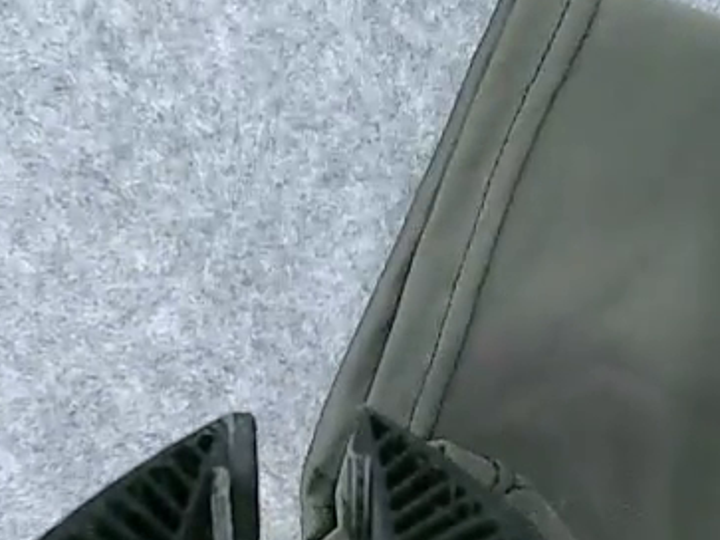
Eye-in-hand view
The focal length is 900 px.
* **closer to camera (point [439, 409] vs point [137, 513]):** Point [137, 513].
* **point [191, 199] camera range:** 0.22m.
* **range to point [197, 292]:** 0.22m.
